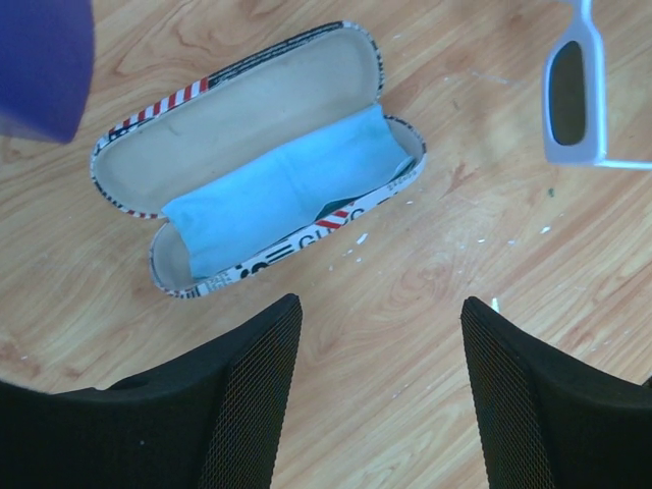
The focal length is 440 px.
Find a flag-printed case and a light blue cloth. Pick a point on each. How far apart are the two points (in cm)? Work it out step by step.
Flag-printed case: at (257, 152), depth ≈ 25.3 cm
Light blue cloth: at (287, 183), depth ≈ 25.2 cm
Offset across the image ≈ 2.6 cm
Depth offset = 25.3 - 25.2 = 0.1 cm
Straight-line distance = √(offset across the image² + depth offset²) = √(2.6² + 0.1²) = 2.6 cm
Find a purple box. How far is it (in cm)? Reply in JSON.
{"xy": [18, 61], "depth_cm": 19.7}
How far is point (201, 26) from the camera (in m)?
0.255
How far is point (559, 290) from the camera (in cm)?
30.2
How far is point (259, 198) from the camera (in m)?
0.250
